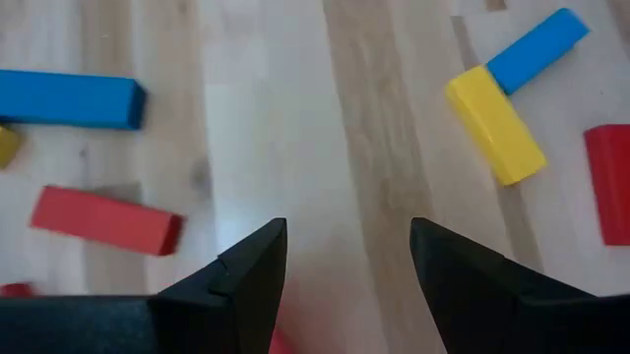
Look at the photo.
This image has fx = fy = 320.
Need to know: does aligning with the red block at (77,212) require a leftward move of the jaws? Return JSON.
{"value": true}

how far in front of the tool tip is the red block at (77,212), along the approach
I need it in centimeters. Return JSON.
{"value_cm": 6.2}

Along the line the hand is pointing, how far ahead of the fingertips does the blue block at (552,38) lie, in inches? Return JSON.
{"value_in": 5.2}

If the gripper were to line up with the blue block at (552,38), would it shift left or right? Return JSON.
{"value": "right"}

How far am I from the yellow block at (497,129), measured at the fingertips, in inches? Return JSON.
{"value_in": 5.5}

